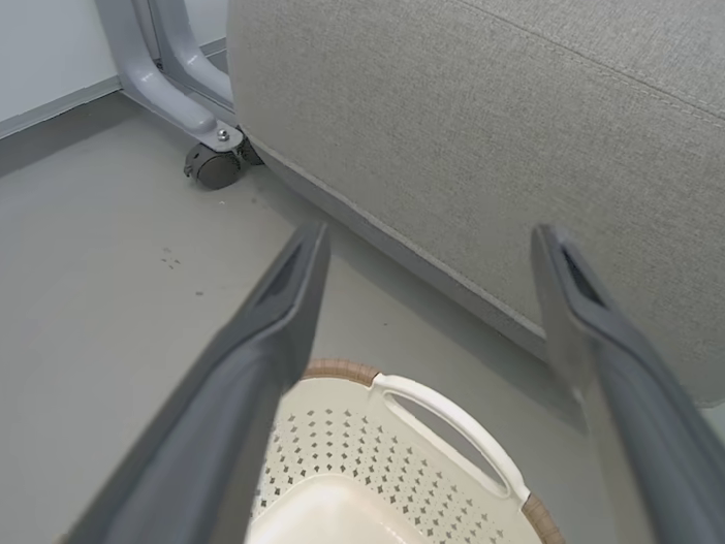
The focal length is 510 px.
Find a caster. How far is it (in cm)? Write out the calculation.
Pixel: (211, 167)
Endpoints: (185, 160), (236, 175)
Size in pixels = sqrt((236 - 185)**2 + (175 - 160)**2) = 53 px
Physical size ~ 6.2 cm
Depth = focal length * physical size / size in pixels = 510 * 6.2 / 53 = 59.7 cm
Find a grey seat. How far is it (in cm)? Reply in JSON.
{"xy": [628, 90], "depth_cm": 30.3}
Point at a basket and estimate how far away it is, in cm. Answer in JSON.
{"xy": [385, 520], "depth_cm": 39.4}
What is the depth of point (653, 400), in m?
0.068
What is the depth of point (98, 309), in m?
0.500
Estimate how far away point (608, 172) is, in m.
0.311
